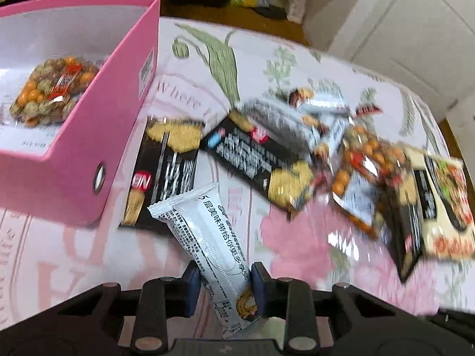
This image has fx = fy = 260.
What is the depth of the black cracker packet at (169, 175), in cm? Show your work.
Physical size ≈ 5.5 cm
Opposite edges: (134, 167), (194, 182)
Size in pixels = √((194 - 134)² + (182 - 167)²) = 62 px
Depth = focal length × physical size / size in pixels = 260 × 5.5 / 62 = 23.1 cm
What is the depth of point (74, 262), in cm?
18.9
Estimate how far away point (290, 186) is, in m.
0.237
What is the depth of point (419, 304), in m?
0.242
